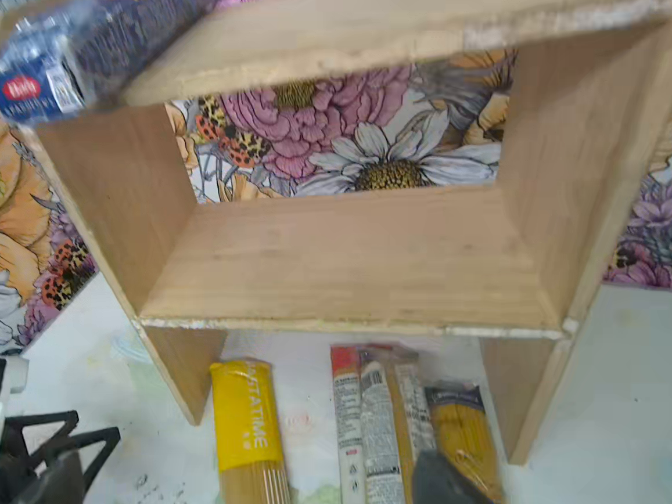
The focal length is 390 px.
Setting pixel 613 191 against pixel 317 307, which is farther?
pixel 317 307

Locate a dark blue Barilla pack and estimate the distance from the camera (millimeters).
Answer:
(94, 45), 193 millimeters

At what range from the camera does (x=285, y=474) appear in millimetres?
463

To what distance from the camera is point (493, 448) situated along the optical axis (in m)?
0.48

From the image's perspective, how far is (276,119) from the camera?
2.139 ft

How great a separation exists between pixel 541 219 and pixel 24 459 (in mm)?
493

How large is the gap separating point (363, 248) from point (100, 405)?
0.46 meters

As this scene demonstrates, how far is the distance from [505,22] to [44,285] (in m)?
0.87

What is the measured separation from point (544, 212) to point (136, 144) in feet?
1.25

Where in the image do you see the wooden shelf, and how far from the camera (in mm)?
(336, 255), 421 mm

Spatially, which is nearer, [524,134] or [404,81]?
[524,134]

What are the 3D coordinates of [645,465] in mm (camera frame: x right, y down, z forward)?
(305, 203, 482)

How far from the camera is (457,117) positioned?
58.7 centimetres

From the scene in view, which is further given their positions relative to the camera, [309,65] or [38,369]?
[38,369]

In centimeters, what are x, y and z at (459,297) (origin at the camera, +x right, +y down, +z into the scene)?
(10.0, 3.6, 36.9)

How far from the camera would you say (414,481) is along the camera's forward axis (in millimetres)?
102

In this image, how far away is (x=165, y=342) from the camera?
0.43 m

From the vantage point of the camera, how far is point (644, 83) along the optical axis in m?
0.23

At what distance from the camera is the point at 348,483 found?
441 millimetres
